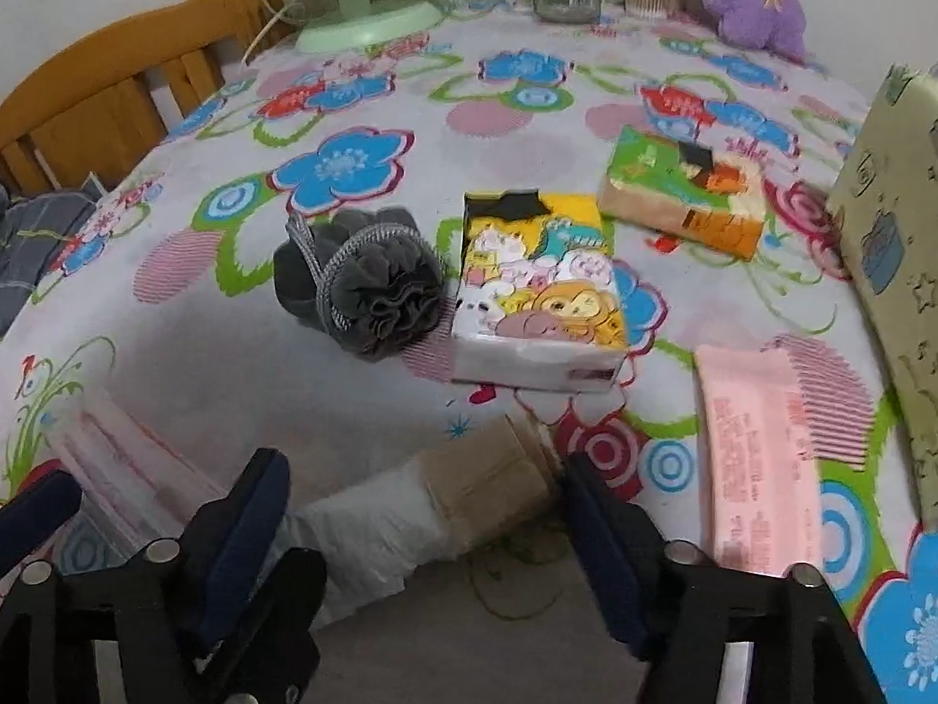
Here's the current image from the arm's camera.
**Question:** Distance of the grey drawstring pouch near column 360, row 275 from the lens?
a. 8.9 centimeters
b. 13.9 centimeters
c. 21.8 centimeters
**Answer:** b

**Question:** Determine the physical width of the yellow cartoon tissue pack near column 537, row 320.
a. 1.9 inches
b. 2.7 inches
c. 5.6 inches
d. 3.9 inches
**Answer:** a

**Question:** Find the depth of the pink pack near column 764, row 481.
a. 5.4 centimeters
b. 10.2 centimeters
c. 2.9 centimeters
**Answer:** b

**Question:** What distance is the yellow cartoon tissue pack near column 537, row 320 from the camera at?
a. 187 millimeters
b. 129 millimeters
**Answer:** b

